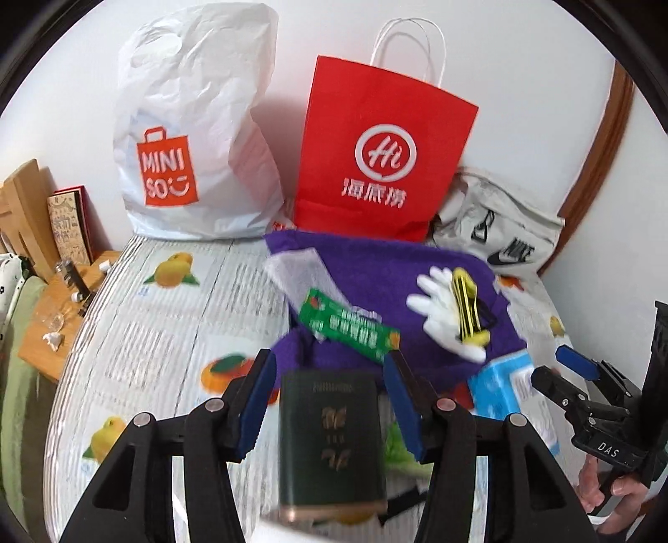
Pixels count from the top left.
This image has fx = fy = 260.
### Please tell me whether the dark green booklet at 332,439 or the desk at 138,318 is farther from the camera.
It's the desk.

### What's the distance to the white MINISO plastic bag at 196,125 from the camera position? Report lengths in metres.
The camera is 0.199 m from the white MINISO plastic bag at 196,125.

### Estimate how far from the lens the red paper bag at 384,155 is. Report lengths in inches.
About 12.3 in from the camera.

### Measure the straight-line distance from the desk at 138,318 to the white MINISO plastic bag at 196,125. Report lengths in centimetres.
My estimate is 23.1 cm.

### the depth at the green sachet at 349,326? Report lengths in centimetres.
It's about 28.7 cm away.

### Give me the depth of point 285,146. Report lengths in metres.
Somewhere near 0.387 m.

